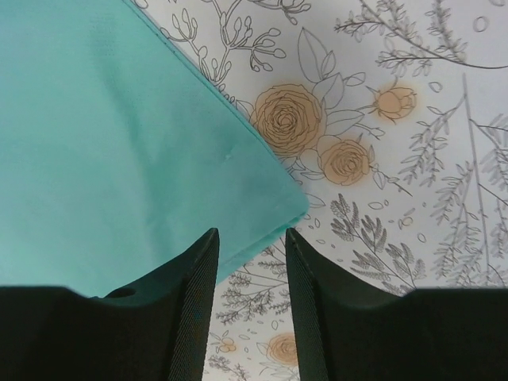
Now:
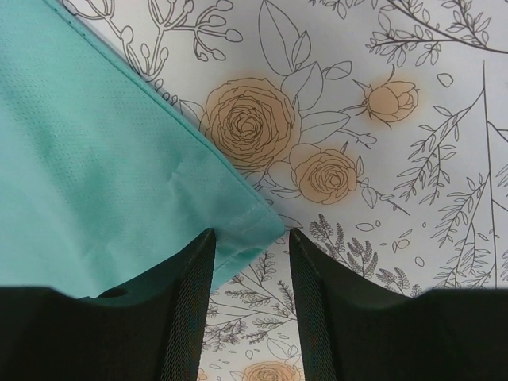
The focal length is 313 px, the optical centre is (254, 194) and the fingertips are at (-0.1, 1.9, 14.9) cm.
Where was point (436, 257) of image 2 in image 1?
[435, 234]
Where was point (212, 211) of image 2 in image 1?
[253, 189]
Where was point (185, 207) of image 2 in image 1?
[233, 184]
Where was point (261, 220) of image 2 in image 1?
[292, 198]
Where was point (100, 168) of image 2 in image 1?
[171, 150]
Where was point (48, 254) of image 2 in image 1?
[119, 223]
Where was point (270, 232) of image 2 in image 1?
[298, 209]
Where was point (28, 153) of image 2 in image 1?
[120, 137]
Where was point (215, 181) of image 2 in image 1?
[258, 164]
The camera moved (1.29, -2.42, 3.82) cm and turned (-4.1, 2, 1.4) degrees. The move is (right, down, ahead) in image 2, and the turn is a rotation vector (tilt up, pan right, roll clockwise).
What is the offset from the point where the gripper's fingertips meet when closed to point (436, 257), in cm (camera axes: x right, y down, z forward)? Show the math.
Match in image 1: (435, 234)
Lens distortion: small
With the camera's turn undone = (435, 234) rotated by (4.1, -2, -1.4) degrees = (420, 207)
Shift in y = 207 - 257 = -50 px
Pixels from centre = 207 - 194 = 13 px
Depth = (focal length * move down - pixels from centre * move ahead) / shift = (313 * (-2.42) - 13 * 3.82) / (-50) = (-757.46 - 49.66) / (-50) = -807.12 / (-50) = 16.1 cm
Right of the camera ~ 9.5 cm
Down from the camera ~ 3.3 cm
From the fingertips = (right, down, depth) - fingertips = (9.5, 3.3, 16.1) - (-0.1, 1.9, 14.9) = (9.6, 1.4, 1.2) cm
Would closing now pinch that exact spot? no
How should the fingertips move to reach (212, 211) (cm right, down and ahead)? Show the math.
Match in image 1: (253, 189)
Lens distortion: small
With the camera's turn undone = (253, 189) rotated by (4.1, -2, -1.4) degrees = (242, 167)
Shift in y = 167 - 211 = -44 px
Pixels from centre = 167 - 194 = -27 px
Depth = (focal length * move down - pixels from centre * move ahead) / shift = (313 * (-2.42) - (-27) * 3.82) / (-44) = (-757.46 - (-103.14)) / (-44) = -654.32 / (-44) = 14.9 cm
Right of the camera = (x - centre x) * depth / focal length = (212 - 254) * 14.9 / 313 = -2.0 cm
Down from the camera = (y - centre y) * depth / focal length = (211 - 194) * 14.9 / 313 = 0.8 cm
From the fingertips = (right, down, depth) - fingertips = (-2.0, 0.8, 14.9) - (-0.1, 1.9, 14.9) = (-1.9, -1.1, 0.0) cm
Would closing now pinch that exact spot? maybe
